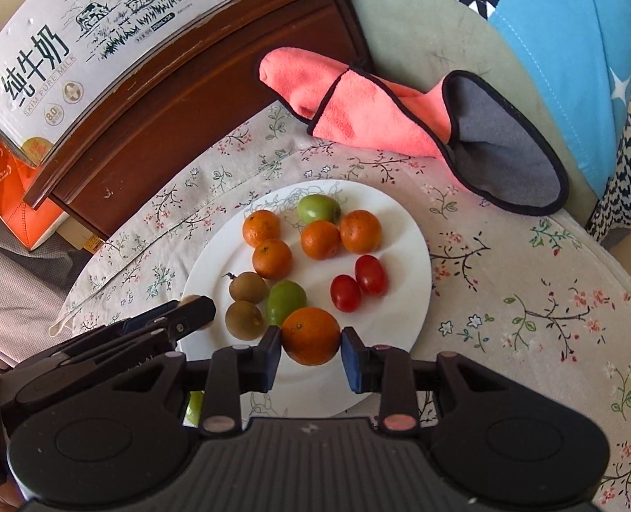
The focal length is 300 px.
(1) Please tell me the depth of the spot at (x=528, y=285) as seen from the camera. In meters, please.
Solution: 0.166 meters from the camera.
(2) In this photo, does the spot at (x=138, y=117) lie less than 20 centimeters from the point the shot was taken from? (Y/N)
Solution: N
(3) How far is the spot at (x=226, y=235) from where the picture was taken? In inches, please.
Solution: 11.1 inches, roughly.
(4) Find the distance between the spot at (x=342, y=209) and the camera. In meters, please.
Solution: The spot at (x=342, y=209) sits about 0.250 meters away.
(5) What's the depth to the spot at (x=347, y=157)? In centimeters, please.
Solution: Looks like 30.4 centimeters.
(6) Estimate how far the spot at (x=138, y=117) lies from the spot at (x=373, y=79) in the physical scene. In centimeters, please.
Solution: About 26.1 centimeters apart.
